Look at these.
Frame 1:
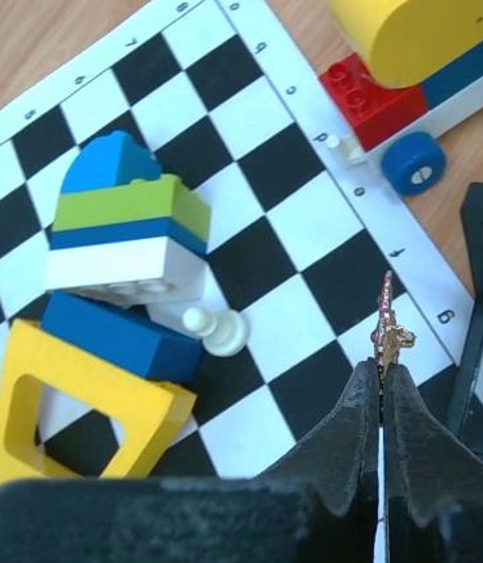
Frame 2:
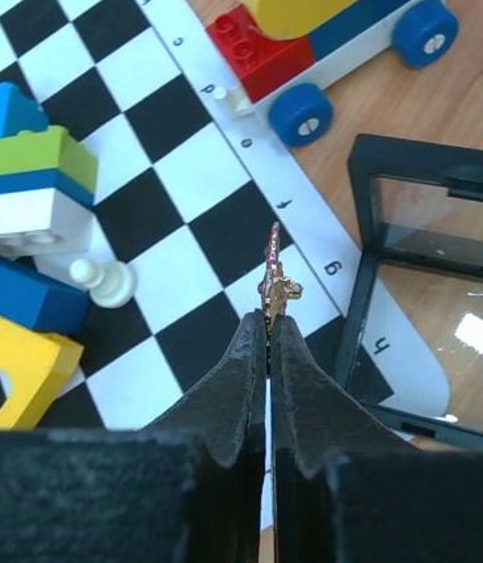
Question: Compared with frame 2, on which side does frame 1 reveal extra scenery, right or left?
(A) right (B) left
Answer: (B) left

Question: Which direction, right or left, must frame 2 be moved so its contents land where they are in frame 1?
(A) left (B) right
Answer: (B) right

